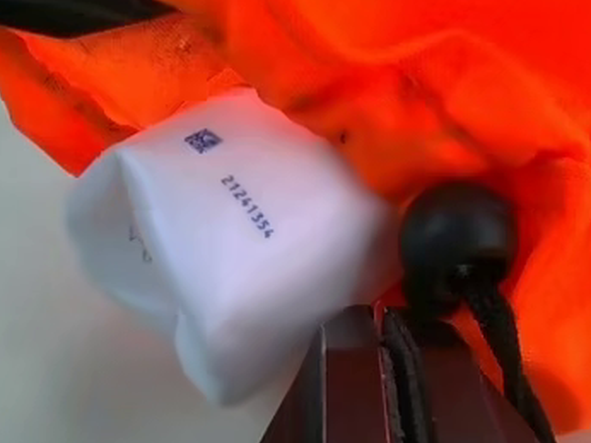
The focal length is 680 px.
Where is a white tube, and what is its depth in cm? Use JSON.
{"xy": [221, 233], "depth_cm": 8.4}
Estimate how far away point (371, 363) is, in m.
0.08
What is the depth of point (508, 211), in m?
0.08
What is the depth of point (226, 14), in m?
0.08
